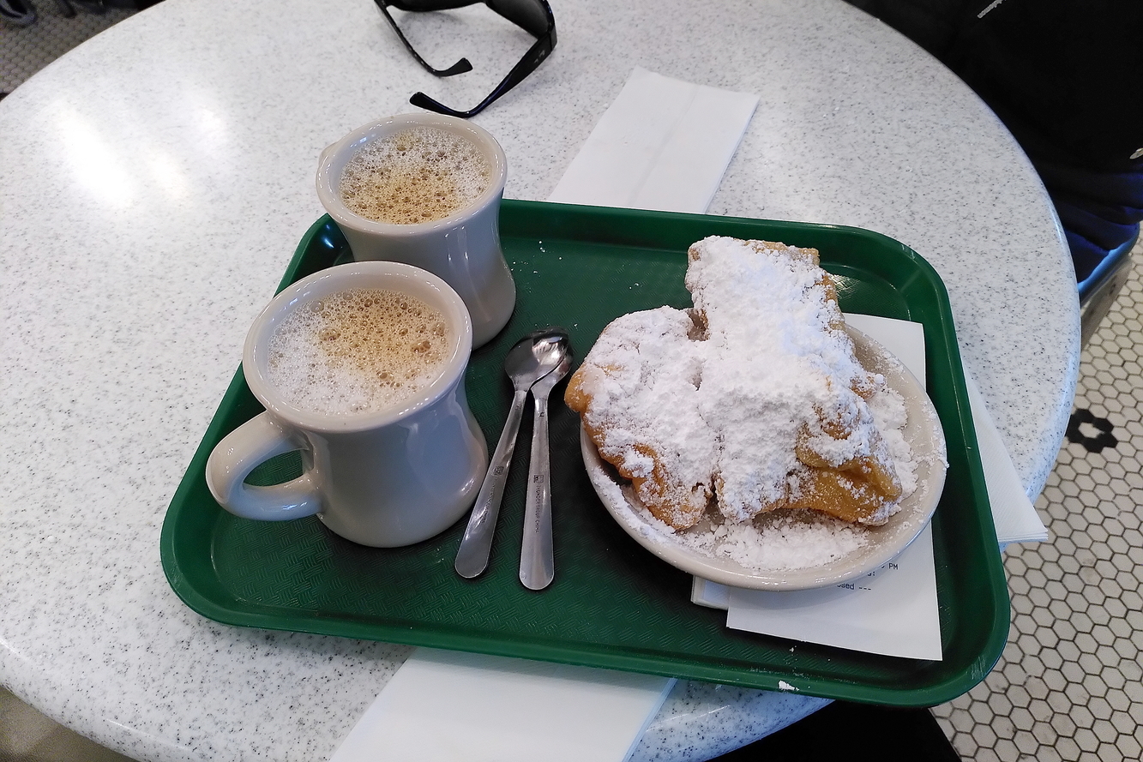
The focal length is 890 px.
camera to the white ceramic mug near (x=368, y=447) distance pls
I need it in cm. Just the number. 33.1
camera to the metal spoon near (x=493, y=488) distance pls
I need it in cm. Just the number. 38.9
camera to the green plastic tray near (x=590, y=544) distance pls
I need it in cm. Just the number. 38.3
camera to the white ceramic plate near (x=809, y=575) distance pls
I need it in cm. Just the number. 33.9
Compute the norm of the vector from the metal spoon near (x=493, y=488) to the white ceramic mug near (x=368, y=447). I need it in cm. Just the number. 7.5
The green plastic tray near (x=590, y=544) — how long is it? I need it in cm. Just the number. 34.6
